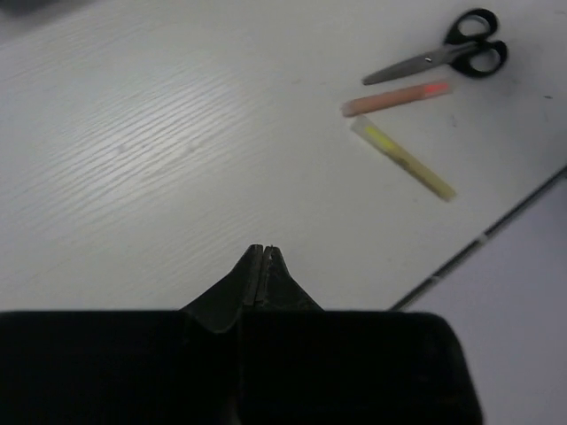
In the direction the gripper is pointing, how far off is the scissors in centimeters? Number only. 25
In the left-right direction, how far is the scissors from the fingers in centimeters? right 18
